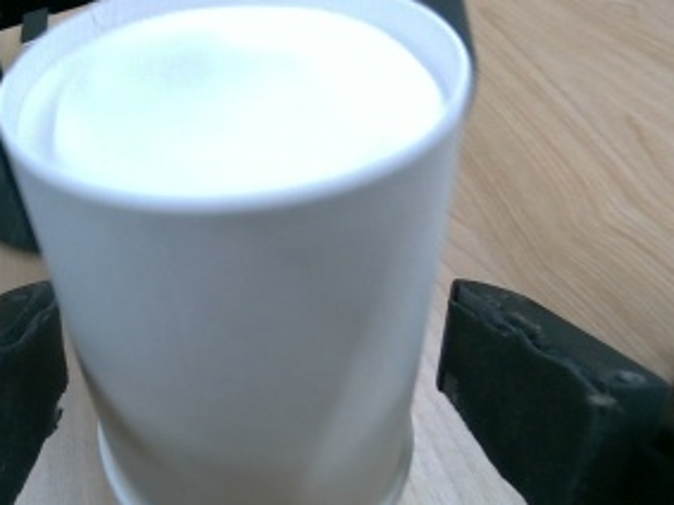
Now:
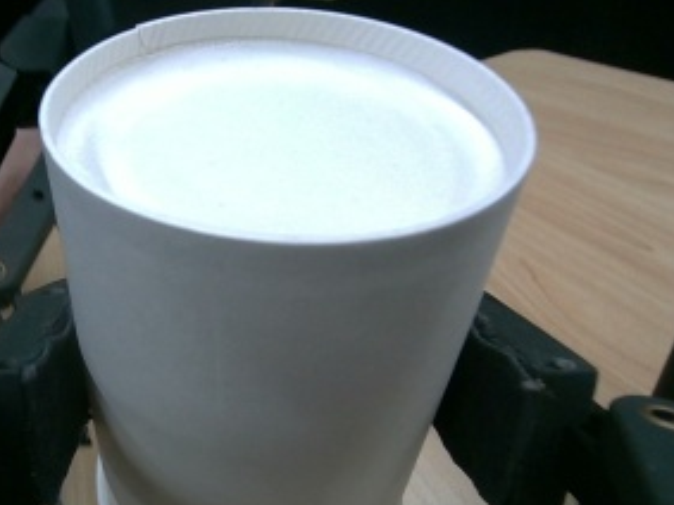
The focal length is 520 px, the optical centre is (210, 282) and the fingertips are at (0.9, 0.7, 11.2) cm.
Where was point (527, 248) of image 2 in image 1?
[634, 101]
